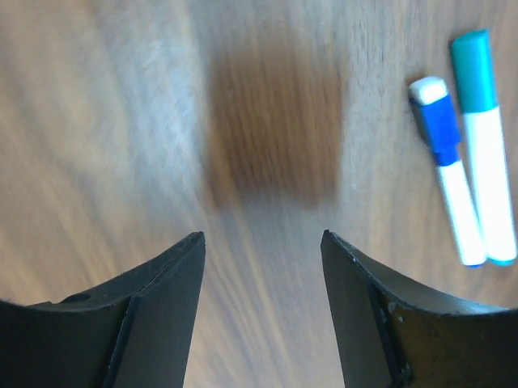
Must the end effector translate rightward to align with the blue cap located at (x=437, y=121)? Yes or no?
Yes
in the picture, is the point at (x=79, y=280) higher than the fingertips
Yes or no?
No
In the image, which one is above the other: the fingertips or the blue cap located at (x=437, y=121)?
The blue cap located at (x=437, y=121)
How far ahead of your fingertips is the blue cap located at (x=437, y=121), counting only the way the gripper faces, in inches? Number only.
1
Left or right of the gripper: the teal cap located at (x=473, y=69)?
right
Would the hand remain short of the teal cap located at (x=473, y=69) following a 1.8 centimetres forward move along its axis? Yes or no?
Yes
